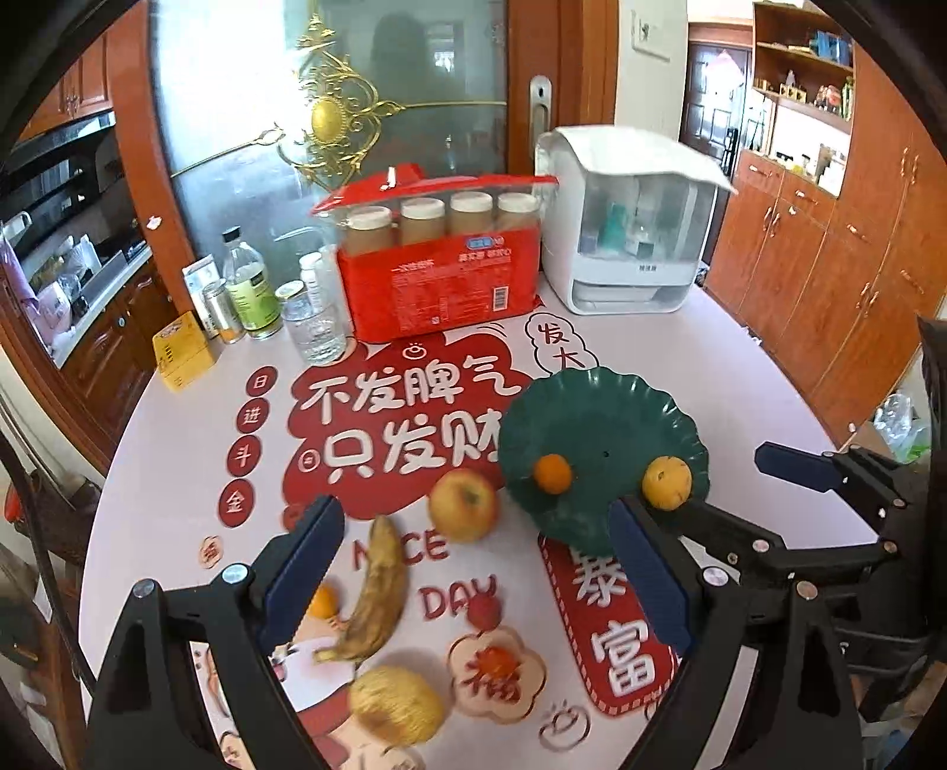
Could you check which is nearer to the camera, the yellow-red apple or the green scalloped plate? Answer in a sentence. Answer: Depth-wise, of the yellow-red apple and the green scalloped plate, the nearer is the yellow-red apple.
depth from camera for the spotted banana
Give it in mm. Answer in a sentence. Answer: Along the camera's viewing axis, the spotted banana is 263 mm out.
How much jaw opening does the yellow-red apple require? Give it in mm. Answer in a sentence. Answer: To grasp the yellow-red apple, the gripper must open about 63 mm.
Distance from the small tangerine at <324, 602> to the yellow-red apple at <463, 505>? Give it in mm. Answer in a sentence. Answer: The distance separating the yellow-red apple and the small tangerine is roughly 153 mm.
Which has the larger distance to the camera, the rough yellow fruit at <395, 703> or the yellow box? Answer in a sentence. Answer: Seen from the camera, of the rough yellow fruit at <395, 703> and the yellow box the further one is the yellow box.
